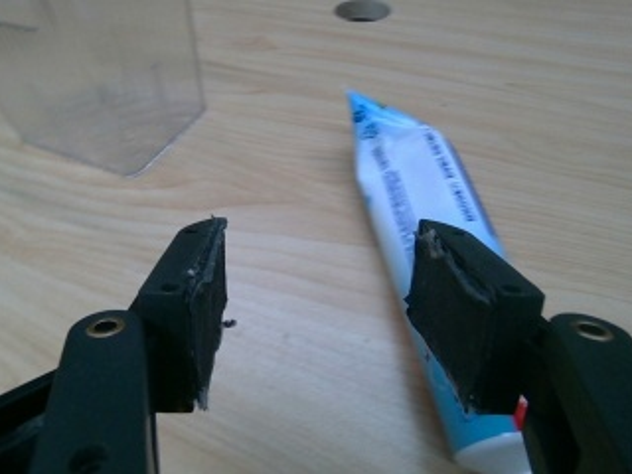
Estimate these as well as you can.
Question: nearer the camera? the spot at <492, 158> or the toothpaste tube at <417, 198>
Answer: The toothpaste tube at <417, 198>.

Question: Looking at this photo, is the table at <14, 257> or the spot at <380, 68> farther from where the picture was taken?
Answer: The spot at <380, 68>.

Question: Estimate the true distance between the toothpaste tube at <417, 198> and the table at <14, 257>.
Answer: 19.6 centimetres.

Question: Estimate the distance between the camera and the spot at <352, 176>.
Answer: 24.0 centimetres.

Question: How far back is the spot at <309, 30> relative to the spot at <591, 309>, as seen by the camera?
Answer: 17.2 centimetres.

